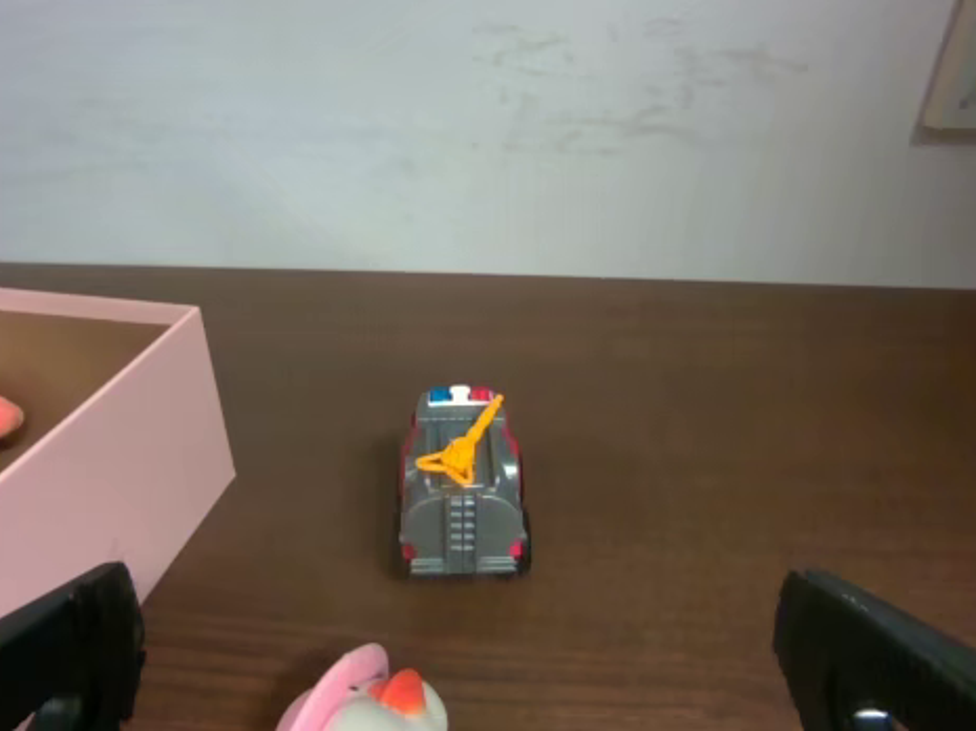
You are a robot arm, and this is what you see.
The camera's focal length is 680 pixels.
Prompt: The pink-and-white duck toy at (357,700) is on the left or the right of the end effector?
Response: Left, as far as I can tell.

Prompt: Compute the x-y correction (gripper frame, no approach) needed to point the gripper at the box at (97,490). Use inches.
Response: You'd move 6 in to the left and 3 in down.

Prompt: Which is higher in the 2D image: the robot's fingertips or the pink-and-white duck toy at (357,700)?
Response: The robot's fingertips are higher in the 2D image.

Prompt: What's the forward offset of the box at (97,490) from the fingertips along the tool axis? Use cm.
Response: About 14 cm, forward only.

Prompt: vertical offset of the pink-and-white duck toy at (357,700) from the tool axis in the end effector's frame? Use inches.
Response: Shift 5 in down.

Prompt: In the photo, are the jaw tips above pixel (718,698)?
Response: Yes.

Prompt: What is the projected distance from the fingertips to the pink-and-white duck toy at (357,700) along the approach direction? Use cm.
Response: 8 cm or so.

